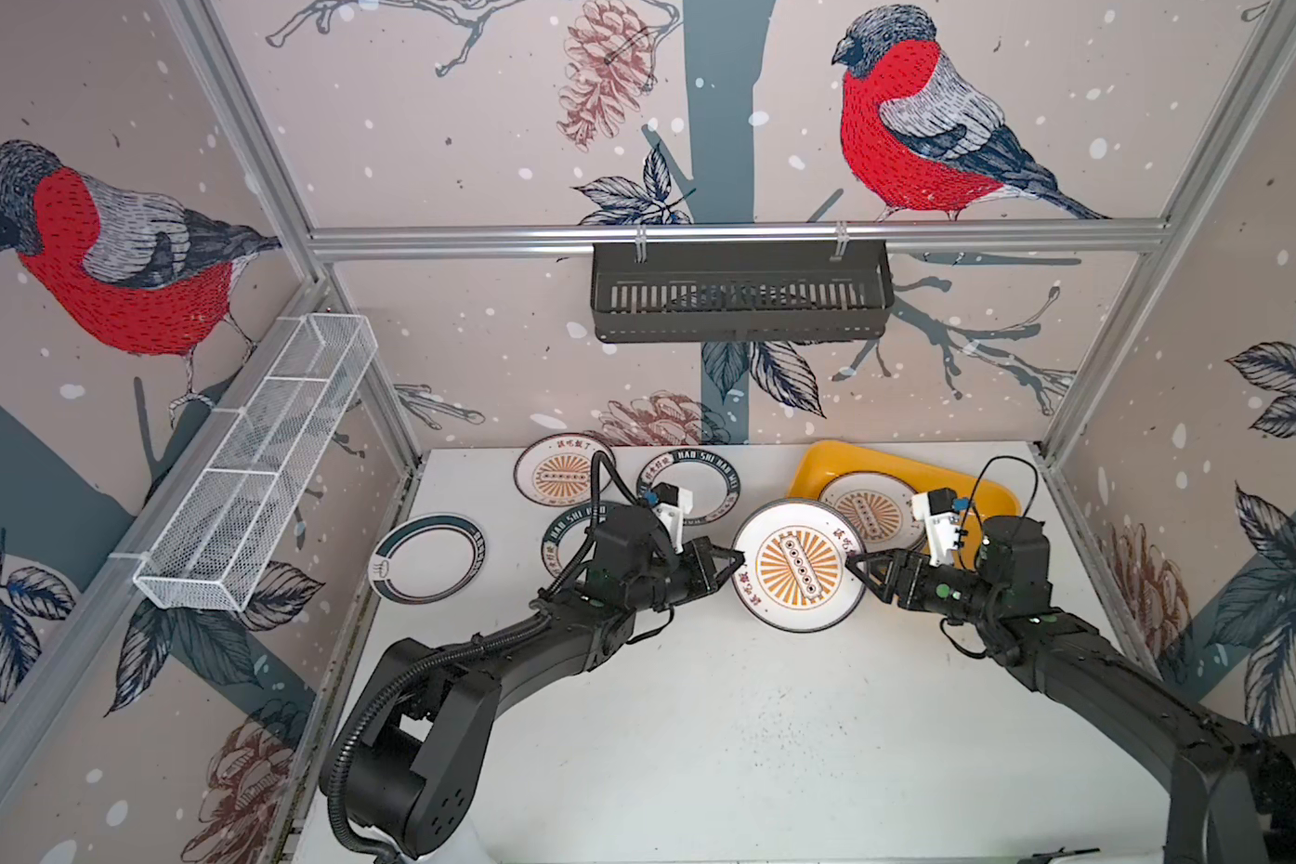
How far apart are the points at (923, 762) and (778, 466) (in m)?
0.542
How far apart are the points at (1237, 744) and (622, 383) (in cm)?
94.3
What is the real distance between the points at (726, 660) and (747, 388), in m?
0.483
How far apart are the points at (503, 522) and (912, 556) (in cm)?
66.8
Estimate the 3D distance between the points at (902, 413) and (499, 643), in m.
0.892
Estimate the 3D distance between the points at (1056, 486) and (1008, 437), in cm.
12.4
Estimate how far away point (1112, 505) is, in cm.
110.6
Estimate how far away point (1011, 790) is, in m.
0.856
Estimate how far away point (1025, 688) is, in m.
0.647
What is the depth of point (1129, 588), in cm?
106.2
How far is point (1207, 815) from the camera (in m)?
0.429
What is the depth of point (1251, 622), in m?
0.812
